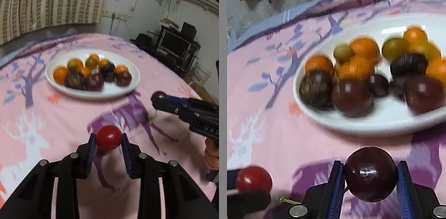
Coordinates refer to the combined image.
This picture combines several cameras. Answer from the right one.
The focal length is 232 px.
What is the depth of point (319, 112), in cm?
25.7
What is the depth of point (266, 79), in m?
0.393
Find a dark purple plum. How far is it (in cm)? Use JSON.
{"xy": [370, 174], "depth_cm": 11.2}
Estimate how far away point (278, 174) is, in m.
0.224
